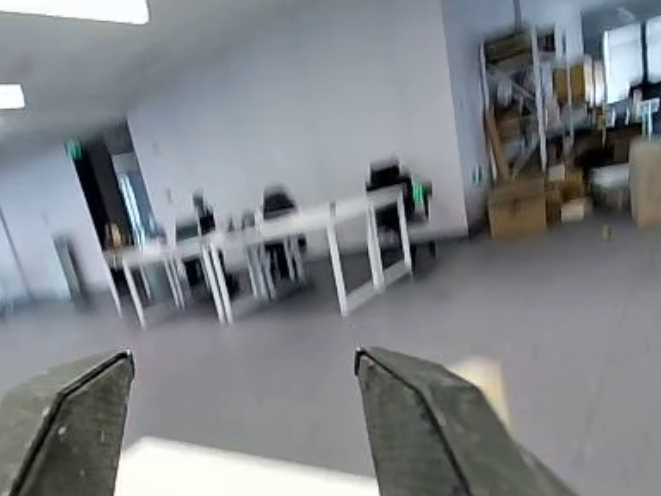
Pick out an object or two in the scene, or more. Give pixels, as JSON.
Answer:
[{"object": "small green glowing sign", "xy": [73, 150]}]

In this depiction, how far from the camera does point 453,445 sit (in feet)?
0.207

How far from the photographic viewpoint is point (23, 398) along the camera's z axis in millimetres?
65

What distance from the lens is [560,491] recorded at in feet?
0.196

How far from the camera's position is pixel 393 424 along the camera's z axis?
81 mm

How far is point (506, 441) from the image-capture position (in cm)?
6.5

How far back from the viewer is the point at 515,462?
2.46 inches

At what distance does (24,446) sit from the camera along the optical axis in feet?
0.184

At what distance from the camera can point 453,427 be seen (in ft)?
0.217
